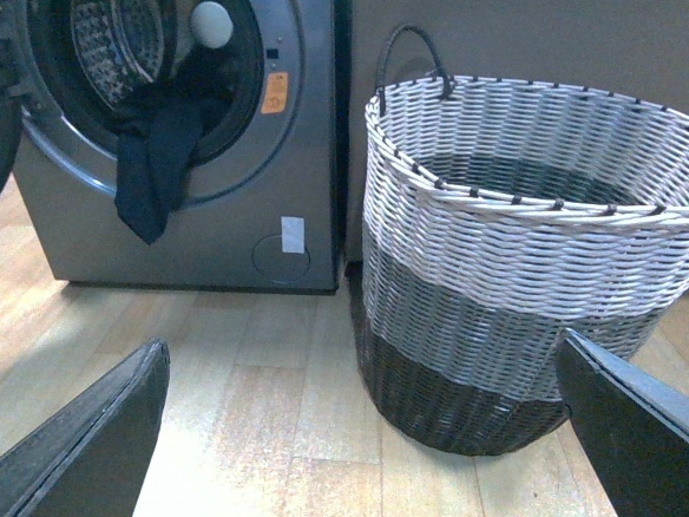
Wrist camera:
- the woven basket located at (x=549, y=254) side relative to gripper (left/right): Right
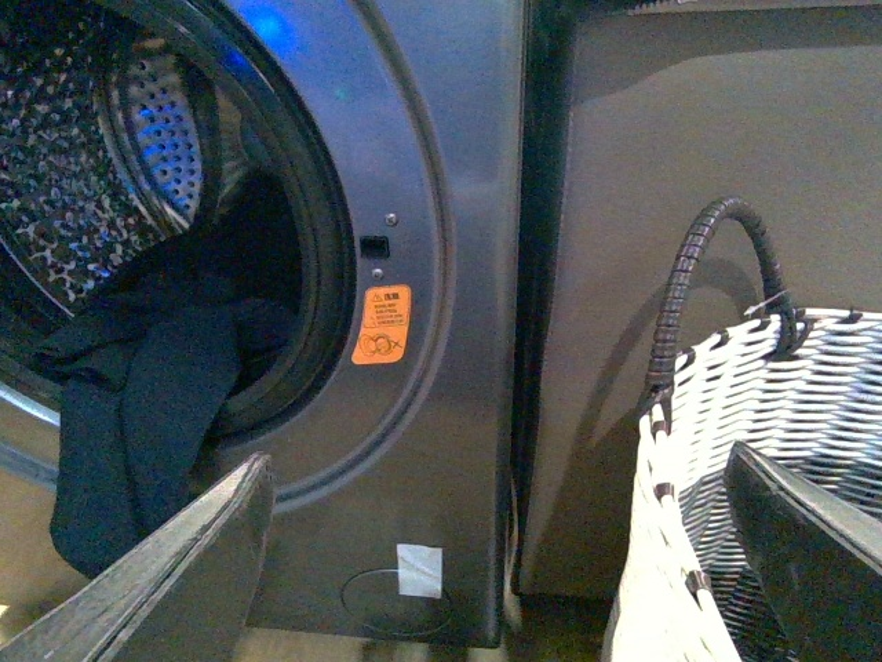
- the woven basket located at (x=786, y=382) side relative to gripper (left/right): Right
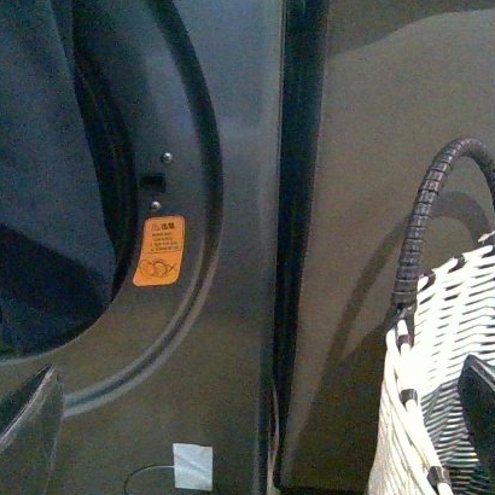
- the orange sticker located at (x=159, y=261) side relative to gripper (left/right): Left
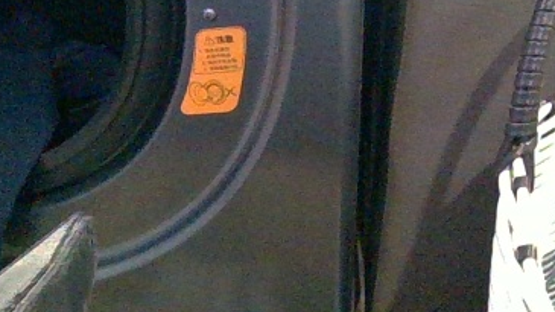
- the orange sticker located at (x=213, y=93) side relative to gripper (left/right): Left
